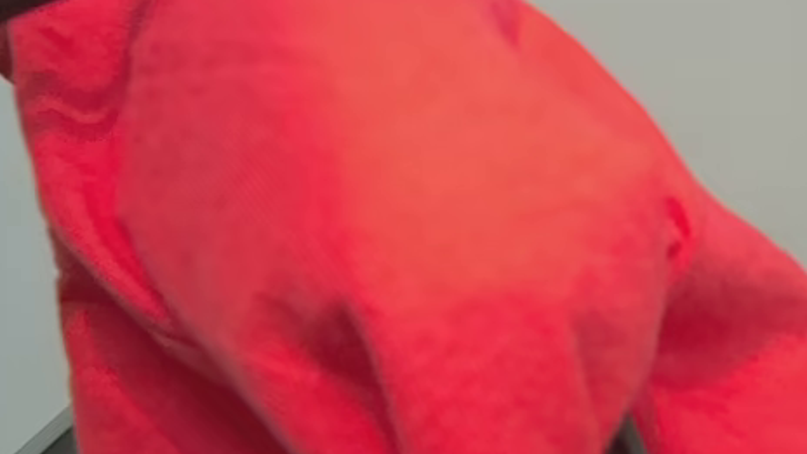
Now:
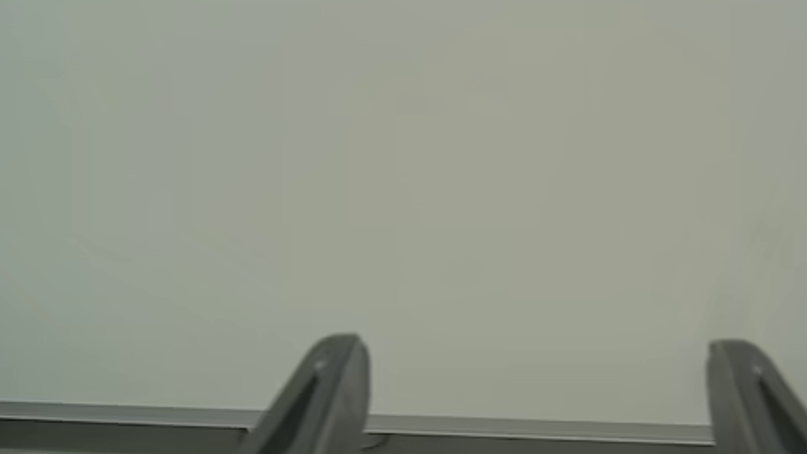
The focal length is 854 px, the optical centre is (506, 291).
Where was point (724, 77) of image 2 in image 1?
out of view
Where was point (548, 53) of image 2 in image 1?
out of view
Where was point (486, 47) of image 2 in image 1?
out of view
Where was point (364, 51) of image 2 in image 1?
out of view
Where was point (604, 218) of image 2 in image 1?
out of view
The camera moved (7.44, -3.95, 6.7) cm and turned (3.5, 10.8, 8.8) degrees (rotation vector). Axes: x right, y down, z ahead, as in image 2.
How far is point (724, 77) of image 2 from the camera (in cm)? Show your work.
Same point in image 1: out of view, so can't triangulate
Estimated depth ≈ 50.9 cm
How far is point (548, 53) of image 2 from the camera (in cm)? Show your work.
Same point in image 1: out of view, so can't triangulate
Estimated depth ≈ 51.7 cm
